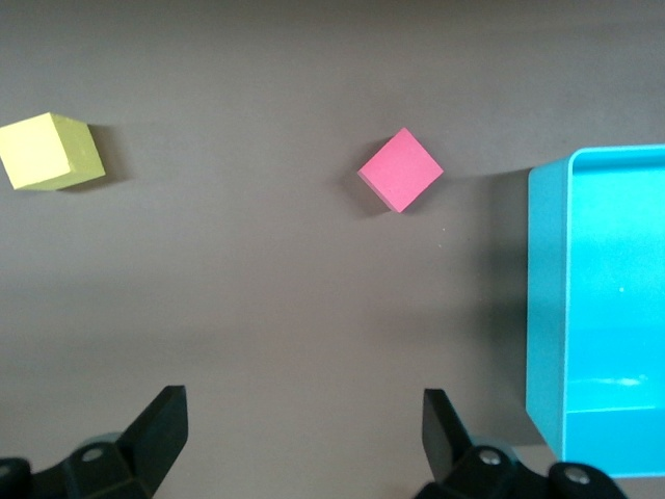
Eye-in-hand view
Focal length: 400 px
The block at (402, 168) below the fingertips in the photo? no
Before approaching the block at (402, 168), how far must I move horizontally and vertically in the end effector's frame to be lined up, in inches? right 3 and up 4
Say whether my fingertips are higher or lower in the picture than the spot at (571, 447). higher
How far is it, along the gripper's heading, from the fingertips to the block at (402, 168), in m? 0.25
